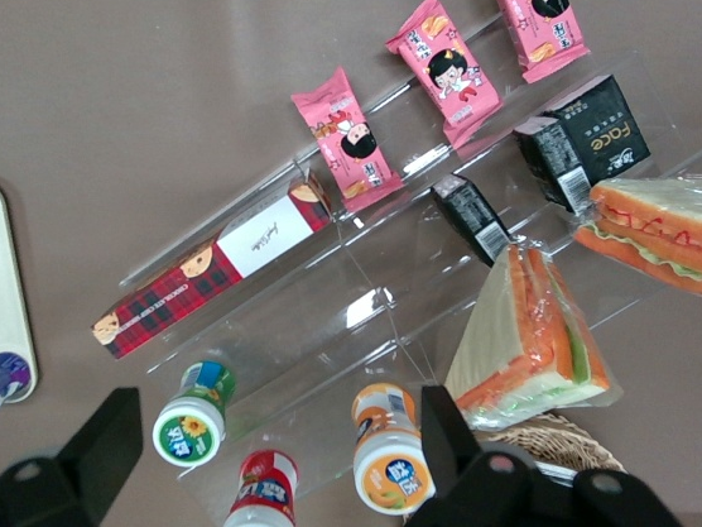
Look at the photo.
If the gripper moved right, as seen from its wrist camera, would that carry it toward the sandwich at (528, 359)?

yes

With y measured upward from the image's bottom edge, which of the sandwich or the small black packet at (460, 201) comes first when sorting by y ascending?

the sandwich

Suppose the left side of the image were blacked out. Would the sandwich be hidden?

no

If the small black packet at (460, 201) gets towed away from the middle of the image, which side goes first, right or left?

right

